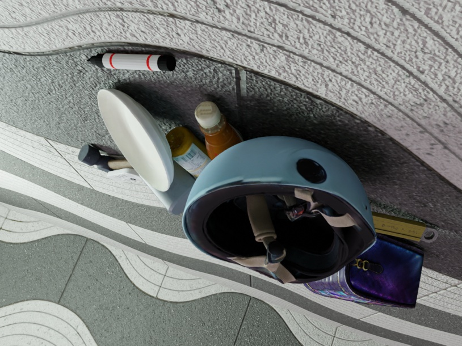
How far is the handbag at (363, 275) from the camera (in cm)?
104.0
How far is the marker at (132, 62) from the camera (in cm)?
66.4
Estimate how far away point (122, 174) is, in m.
1.10
